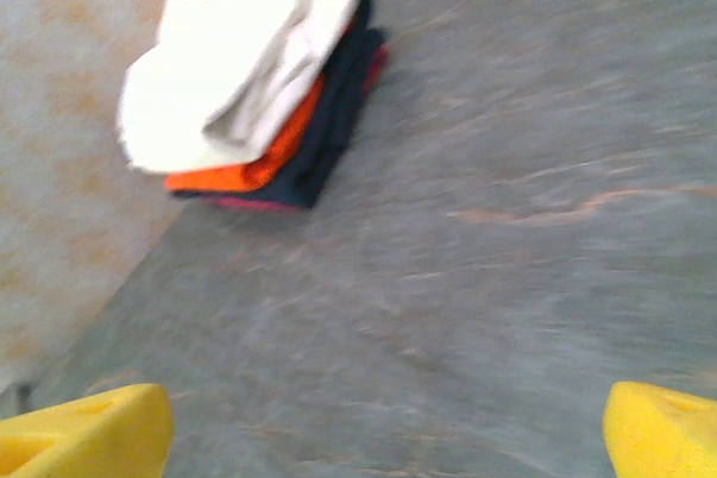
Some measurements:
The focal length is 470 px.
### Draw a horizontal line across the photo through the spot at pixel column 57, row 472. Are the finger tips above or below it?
Above.

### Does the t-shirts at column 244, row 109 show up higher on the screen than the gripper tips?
Yes.

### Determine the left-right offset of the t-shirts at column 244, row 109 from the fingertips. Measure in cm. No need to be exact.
12 cm to the left.

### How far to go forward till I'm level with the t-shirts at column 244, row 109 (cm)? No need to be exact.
About 31 cm.

